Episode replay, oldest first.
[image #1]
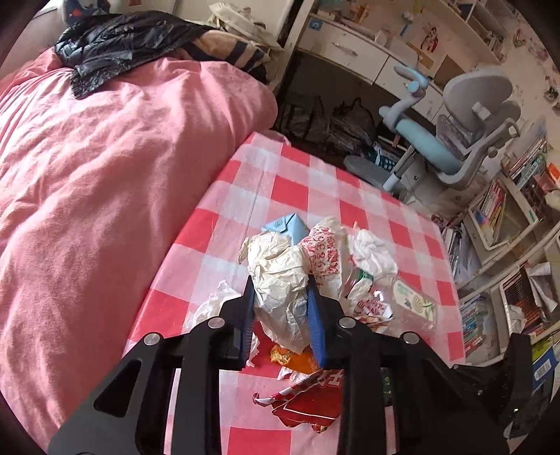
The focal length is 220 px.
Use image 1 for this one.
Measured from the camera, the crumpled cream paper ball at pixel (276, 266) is 108 mm away.
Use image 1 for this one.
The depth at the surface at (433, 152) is 560 mm.
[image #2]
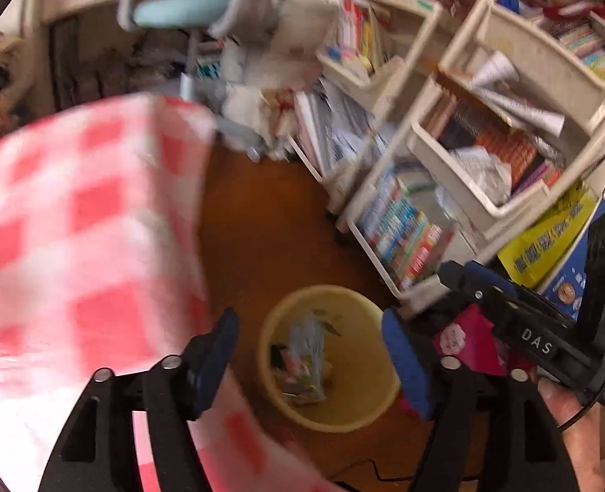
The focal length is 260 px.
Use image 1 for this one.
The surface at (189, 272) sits 197 mm from the camera.
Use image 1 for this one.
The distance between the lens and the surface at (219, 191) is 269 mm.
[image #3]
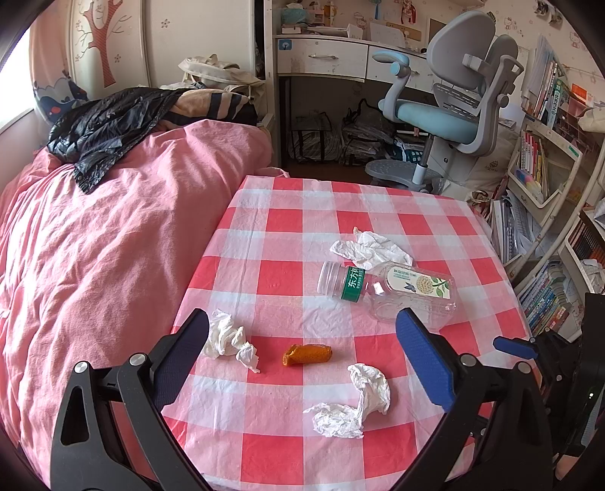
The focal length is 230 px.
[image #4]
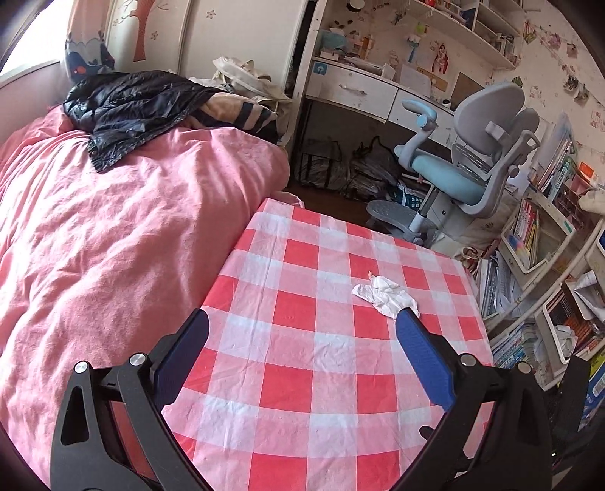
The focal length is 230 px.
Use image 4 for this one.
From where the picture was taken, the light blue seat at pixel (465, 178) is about 628 mm away.
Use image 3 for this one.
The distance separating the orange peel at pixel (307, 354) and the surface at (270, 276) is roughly 118 mm.
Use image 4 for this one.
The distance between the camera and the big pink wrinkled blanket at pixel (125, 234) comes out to 255 mm.
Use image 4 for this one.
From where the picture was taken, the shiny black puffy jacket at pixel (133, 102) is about 441 mm away.
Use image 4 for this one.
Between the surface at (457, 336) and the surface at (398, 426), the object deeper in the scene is the surface at (457, 336).
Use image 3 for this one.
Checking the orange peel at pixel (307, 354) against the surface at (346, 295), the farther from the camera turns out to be the surface at (346, 295).
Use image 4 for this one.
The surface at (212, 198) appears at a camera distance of 370 mm.
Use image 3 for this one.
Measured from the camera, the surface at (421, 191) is 889 mm away.
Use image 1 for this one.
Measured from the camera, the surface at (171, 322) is 162 mm away.
